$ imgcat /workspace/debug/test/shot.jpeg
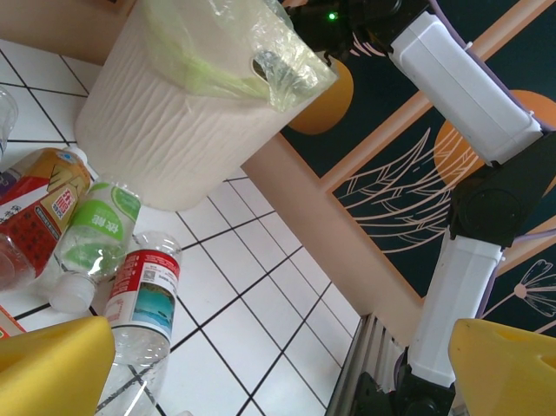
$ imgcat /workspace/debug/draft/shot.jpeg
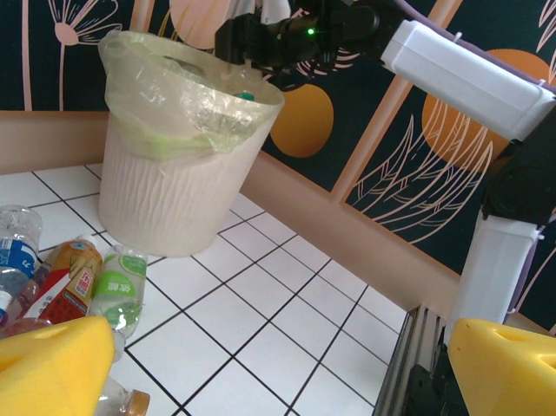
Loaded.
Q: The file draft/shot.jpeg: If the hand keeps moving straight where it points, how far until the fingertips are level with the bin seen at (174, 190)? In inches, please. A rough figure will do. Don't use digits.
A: fifteen inches
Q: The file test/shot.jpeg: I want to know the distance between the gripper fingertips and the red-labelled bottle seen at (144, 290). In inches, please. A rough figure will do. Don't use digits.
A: ten inches
